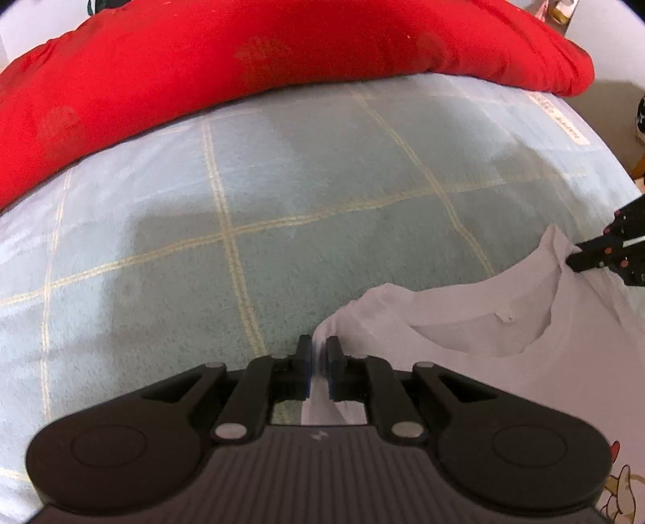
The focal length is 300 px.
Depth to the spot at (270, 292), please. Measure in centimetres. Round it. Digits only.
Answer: 15
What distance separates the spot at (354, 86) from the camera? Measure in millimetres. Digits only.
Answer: 258
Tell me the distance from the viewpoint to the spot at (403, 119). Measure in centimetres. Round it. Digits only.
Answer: 24
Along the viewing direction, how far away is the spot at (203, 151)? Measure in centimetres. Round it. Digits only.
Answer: 20
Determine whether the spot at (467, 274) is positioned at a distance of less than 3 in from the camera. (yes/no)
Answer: no
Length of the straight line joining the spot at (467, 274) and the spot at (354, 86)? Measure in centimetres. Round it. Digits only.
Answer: 22
